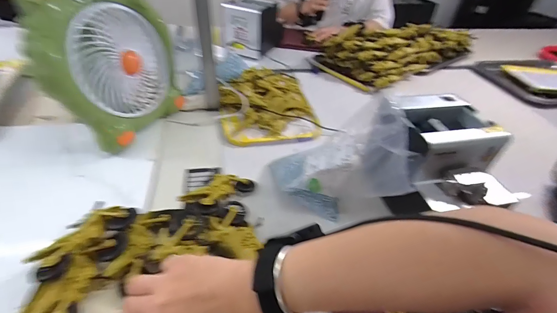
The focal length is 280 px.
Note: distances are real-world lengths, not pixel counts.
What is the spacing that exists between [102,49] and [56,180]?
223 mm

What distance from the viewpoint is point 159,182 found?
0.46m

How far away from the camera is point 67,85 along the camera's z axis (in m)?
0.41

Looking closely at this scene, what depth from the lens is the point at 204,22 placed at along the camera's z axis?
514 millimetres

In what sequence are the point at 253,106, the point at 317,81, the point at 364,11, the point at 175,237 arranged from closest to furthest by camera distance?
the point at 175,237
the point at 253,106
the point at 317,81
the point at 364,11

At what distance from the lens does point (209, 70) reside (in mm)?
570

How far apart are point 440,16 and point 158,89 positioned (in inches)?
94.95

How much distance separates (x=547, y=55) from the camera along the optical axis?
0.94 m

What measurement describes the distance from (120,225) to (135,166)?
0.495 ft

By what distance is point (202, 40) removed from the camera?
1.754 feet

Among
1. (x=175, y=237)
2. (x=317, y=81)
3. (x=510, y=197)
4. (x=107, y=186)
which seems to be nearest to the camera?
(x=175, y=237)

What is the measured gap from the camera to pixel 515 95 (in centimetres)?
81.6

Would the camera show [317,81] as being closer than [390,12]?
Yes

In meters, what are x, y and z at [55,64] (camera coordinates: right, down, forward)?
(-0.313, -0.129, 0.391)

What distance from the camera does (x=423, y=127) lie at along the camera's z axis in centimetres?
41.8

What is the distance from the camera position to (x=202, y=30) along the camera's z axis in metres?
0.52

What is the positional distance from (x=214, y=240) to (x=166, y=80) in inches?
14.43

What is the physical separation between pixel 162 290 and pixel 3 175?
1.342 ft

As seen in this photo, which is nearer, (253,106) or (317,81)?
(253,106)

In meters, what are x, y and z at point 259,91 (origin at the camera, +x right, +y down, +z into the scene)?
(-0.042, -0.146, 0.626)

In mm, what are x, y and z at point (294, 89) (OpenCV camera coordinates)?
(39, -161, 664)

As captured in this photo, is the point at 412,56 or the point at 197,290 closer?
the point at 197,290

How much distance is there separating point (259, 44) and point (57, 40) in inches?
20.18
